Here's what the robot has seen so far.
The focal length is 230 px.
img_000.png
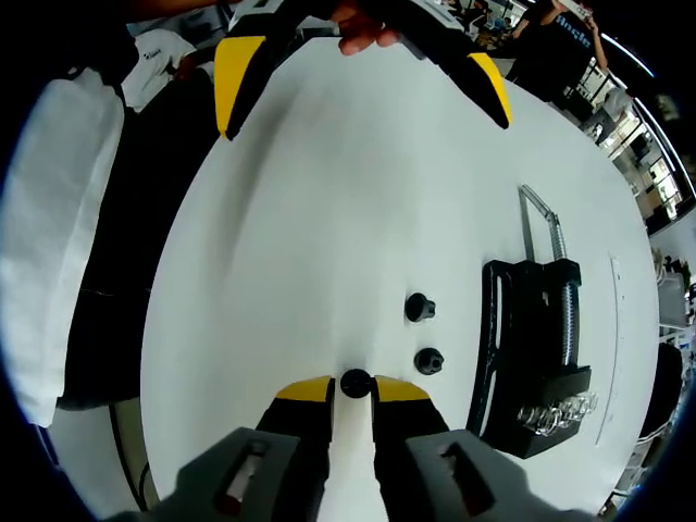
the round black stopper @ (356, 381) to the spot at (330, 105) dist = 26 cm
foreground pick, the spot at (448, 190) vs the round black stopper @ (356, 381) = The round black stopper @ (356, 381)
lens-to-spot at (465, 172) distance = 19 cm
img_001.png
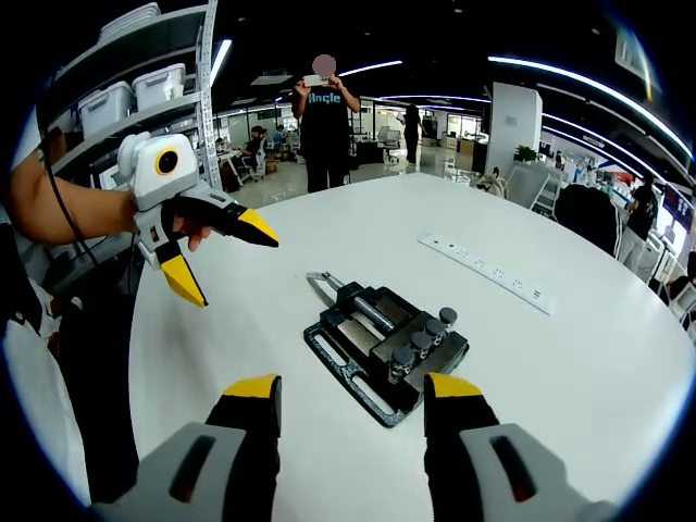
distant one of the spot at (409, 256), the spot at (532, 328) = The spot at (409, 256)
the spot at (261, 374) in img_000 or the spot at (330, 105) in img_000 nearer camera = The spot at (261, 374) in img_000
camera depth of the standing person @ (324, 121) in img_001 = 123 cm
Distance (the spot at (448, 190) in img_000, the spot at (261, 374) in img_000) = 20 cm
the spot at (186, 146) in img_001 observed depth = 16 cm
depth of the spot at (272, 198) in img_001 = 301 cm
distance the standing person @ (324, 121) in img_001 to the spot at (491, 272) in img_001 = 135 cm
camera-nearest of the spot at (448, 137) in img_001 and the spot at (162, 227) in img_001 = The spot at (162, 227) in img_001
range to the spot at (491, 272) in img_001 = 36 cm
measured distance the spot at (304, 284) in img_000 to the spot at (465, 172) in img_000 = 18 cm
